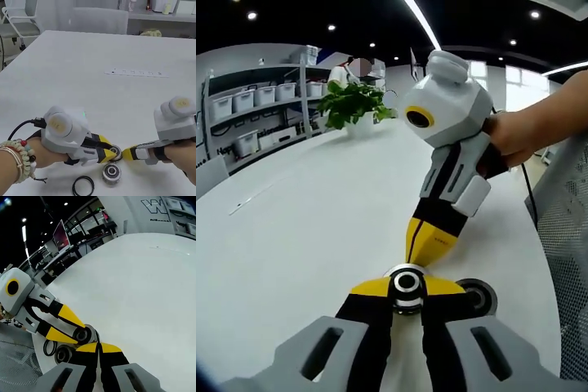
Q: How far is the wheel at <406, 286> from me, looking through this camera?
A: 4.8 inches.
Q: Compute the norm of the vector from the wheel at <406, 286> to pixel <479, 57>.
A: 243.9 inches.
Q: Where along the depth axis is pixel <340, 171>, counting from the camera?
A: 16.0 inches.
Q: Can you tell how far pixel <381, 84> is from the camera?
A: 162.2 inches.
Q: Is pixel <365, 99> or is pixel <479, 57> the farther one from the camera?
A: Pixel <479, 57>.
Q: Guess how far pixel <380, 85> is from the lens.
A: 161.6 inches.
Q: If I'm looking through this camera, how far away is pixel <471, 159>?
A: 4.7 inches.
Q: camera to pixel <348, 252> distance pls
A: 7.0 inches.
